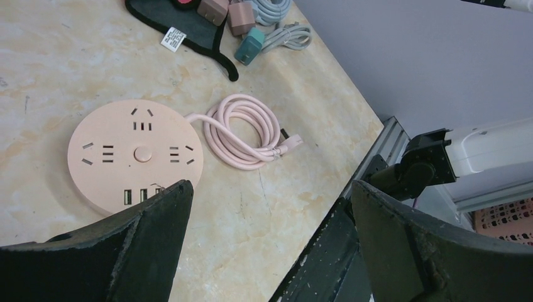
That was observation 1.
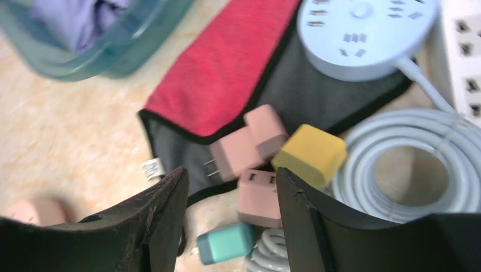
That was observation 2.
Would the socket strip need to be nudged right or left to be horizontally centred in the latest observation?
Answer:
Left
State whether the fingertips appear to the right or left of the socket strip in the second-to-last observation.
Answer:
Right
